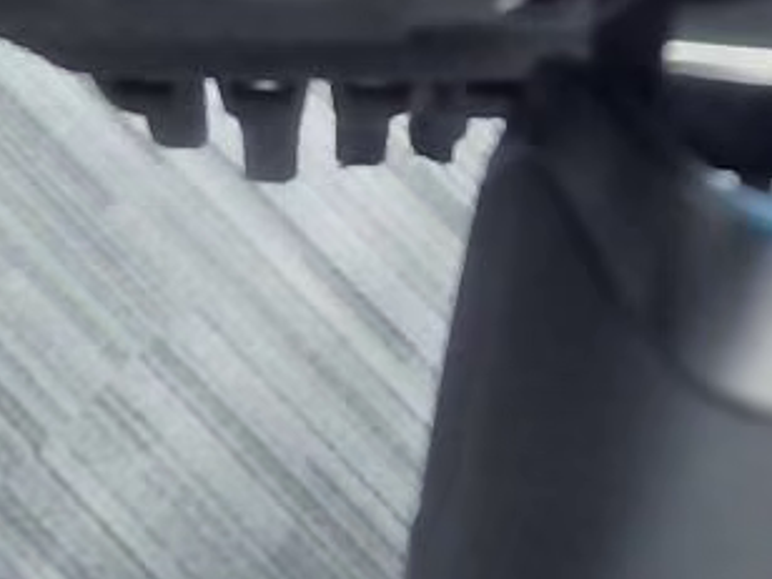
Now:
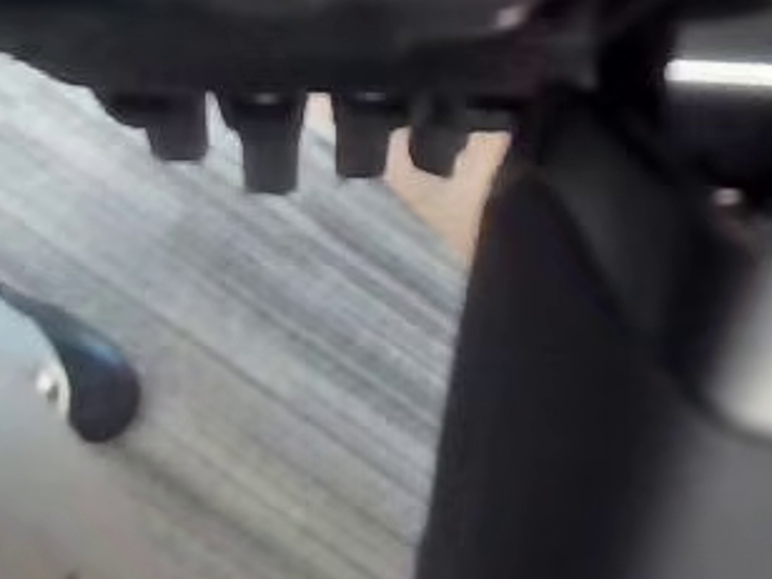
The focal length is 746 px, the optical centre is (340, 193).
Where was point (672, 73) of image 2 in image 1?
moved
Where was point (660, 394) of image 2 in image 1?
on the gripper
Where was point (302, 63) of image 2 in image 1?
on the gripper
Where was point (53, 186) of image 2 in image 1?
[155, 481]
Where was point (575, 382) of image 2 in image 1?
on the gripper
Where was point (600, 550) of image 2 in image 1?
on the gripper
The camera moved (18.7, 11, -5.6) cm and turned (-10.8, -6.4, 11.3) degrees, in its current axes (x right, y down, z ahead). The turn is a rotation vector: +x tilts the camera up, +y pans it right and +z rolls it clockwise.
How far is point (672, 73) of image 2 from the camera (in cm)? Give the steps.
Match in image 1: it moved, so can't triangulate
Depth by eye ~ 4.6 cm
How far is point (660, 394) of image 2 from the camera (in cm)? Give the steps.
Match in image 1: it moves with the camera, so can't triangulate
Depth by eye ~ 4.3 cm
